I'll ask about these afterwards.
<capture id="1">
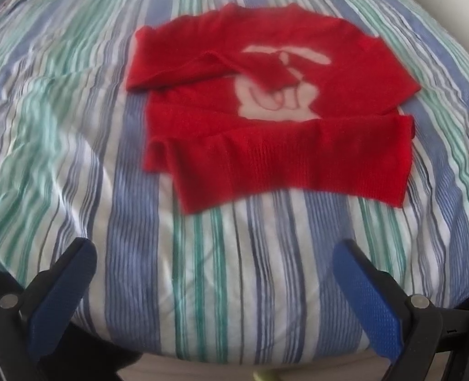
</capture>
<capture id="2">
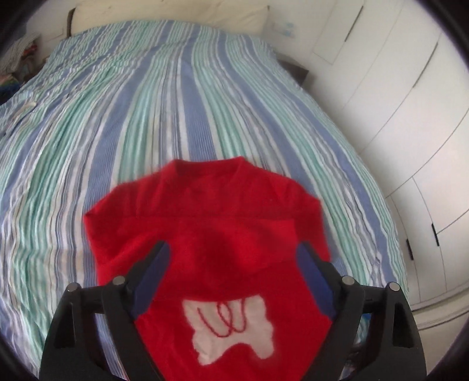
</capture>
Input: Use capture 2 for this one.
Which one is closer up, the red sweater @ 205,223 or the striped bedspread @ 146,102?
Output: red sweater
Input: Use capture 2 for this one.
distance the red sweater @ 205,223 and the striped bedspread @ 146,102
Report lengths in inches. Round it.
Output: 14
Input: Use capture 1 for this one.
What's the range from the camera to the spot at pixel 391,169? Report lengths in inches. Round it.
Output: 12
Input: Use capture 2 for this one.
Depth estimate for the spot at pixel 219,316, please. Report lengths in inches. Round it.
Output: 8
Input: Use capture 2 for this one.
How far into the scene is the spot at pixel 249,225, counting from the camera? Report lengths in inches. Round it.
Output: 11
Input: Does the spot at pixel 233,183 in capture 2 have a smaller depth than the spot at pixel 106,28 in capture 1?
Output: Yes.
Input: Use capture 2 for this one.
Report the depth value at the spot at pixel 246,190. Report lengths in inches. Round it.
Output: 12
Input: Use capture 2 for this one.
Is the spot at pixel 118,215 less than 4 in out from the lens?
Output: No.
